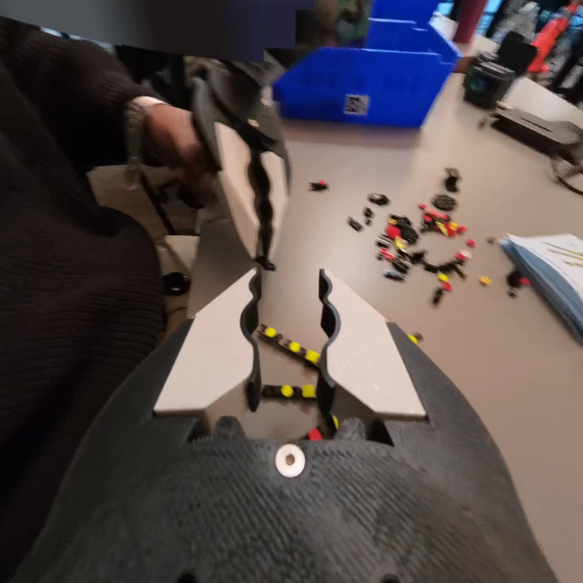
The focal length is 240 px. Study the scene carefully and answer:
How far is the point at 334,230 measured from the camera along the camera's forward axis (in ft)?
0.993

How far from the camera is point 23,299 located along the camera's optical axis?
6.32 inches

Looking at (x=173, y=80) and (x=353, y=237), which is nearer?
(x=353, y=237)

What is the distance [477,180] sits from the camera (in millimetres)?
370

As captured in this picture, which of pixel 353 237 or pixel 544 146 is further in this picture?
pixel 544 146

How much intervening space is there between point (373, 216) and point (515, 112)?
1.350 feet

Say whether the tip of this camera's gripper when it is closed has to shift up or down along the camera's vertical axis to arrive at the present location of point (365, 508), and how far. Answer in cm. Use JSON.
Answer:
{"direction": "down", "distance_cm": 5.3}

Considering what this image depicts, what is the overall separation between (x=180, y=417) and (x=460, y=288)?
28.9cm

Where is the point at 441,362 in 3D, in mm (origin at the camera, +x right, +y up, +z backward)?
(131, -62, -214)

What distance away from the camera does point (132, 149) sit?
0.262 m

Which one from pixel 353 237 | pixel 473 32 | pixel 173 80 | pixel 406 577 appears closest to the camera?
pixel 406 577

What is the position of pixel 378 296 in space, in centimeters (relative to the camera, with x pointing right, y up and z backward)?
(8.9, -0.5, -25.0)

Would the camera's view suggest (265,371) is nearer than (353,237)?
Yes

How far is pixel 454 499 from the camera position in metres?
0.045

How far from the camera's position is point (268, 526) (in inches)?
1.64

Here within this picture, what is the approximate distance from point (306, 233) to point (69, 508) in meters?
0.283

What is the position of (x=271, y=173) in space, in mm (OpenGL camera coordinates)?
(-17, 99, -205)

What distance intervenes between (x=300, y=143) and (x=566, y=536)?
50.7 centimetres

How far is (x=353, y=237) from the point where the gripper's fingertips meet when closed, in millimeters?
171

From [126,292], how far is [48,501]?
0.471ft

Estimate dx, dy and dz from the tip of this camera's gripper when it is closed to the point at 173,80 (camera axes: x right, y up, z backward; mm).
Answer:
(-386, 674, -647)

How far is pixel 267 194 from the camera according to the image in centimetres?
20.1

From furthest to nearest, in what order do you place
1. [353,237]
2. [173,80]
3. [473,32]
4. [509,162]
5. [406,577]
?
[173,80]
[473,32]
[509,162]
[353,237]
[406,577]

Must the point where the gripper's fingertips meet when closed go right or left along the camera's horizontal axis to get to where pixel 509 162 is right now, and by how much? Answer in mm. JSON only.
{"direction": "right", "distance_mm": 357}

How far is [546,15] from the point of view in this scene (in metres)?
2.135

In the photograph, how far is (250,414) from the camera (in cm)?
18.8

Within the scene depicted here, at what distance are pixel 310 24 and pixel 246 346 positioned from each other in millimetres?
211
